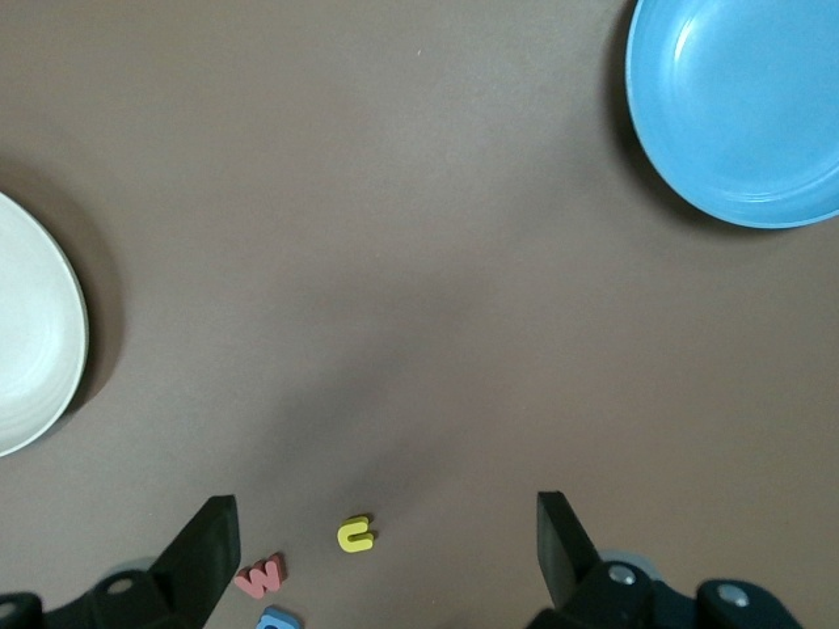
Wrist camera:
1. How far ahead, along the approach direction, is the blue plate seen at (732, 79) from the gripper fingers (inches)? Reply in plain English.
The blue plate seen at (732, 79) lies ahead of the gripper tips, along the gripper axis, by 6.8 in.
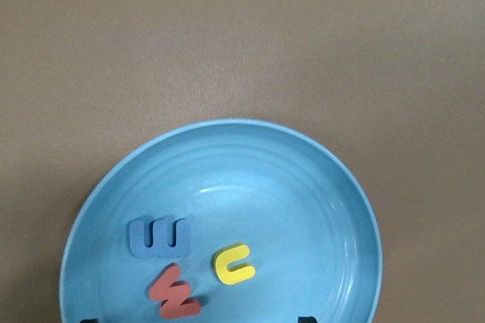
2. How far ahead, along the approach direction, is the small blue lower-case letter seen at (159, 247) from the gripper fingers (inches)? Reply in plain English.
The small blue lower-case letter seen at (159, 247) lies ahead of the gripper tips, along the gripper axis, by 1.6 in.
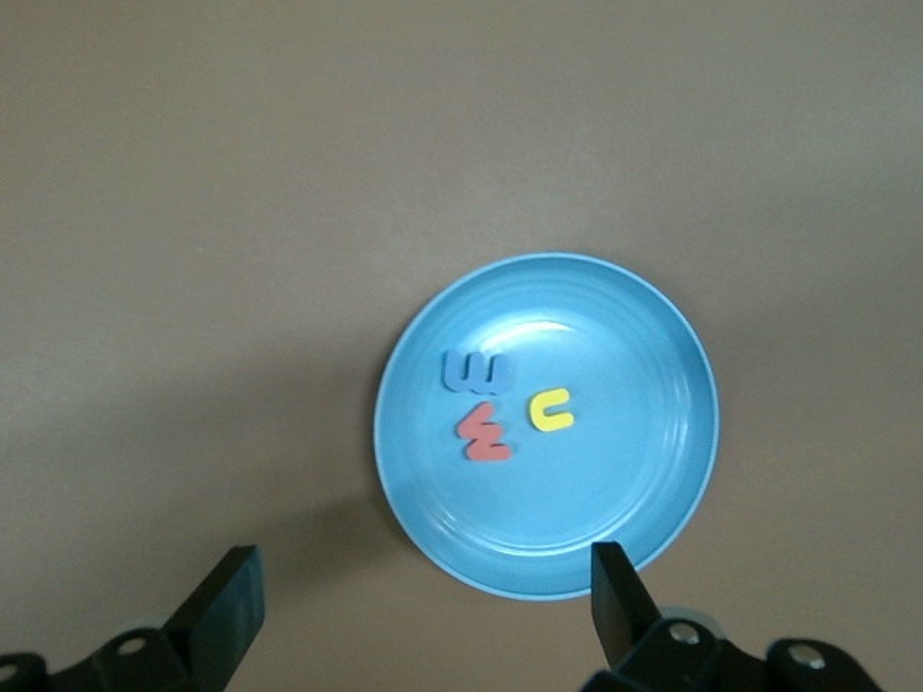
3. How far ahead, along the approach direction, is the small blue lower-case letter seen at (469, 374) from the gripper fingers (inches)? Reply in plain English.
The small blue lower-case letter seen at (469, 374) lies ahead of the gripper tips, along the gripper axis, by 6.3 in.
